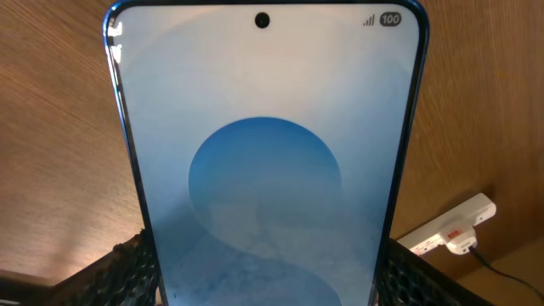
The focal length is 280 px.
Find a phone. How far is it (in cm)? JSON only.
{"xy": [265, 85], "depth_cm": 6.7}
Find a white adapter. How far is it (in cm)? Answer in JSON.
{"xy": [448, 230], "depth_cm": 47.5}
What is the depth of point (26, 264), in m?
0.315
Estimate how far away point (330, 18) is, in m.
0.061
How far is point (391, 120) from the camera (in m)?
0.069
